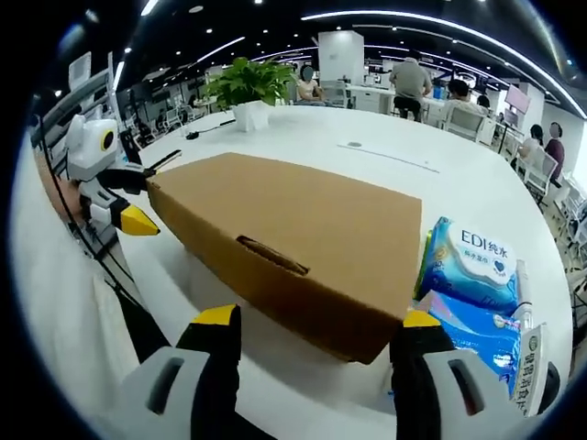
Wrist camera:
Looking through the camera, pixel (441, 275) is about 149 millimeters away.
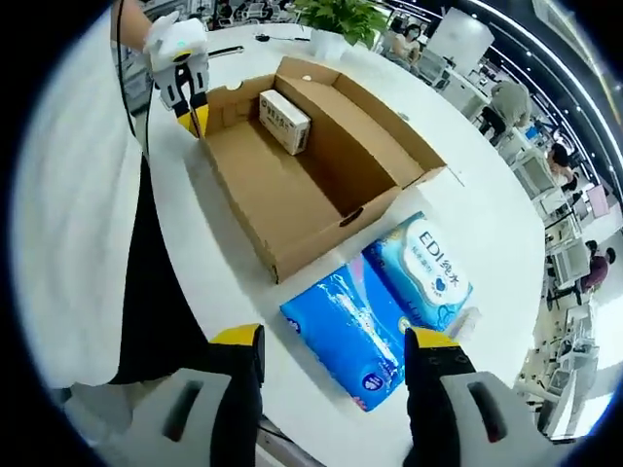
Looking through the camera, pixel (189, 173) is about 250 millimeters away.
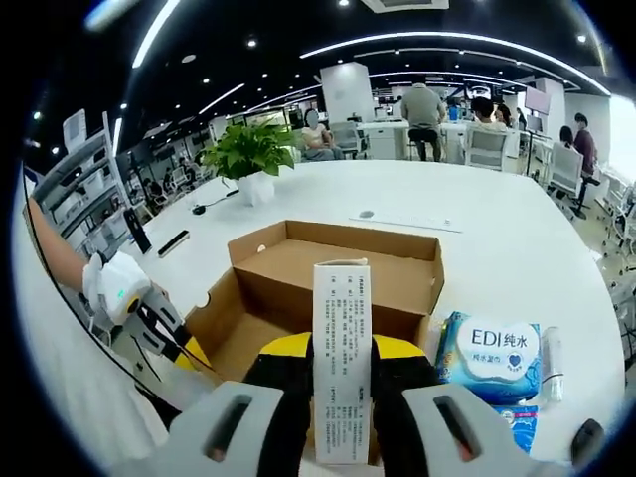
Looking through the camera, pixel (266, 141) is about 626 millimeters away.
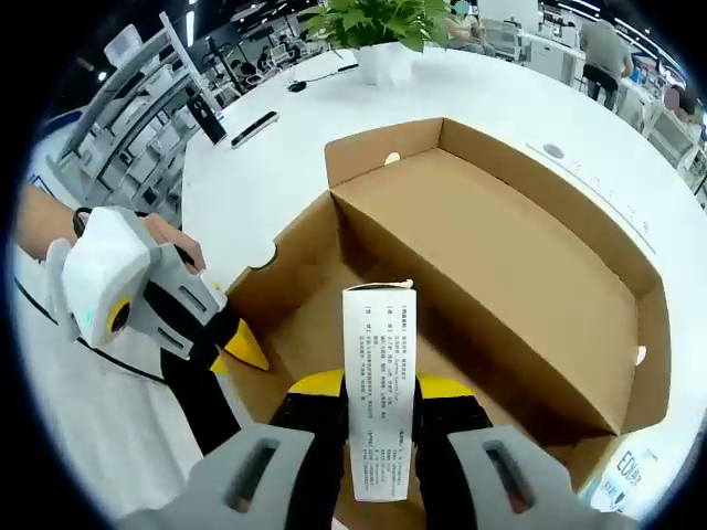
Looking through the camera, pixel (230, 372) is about 122 millimeters away.
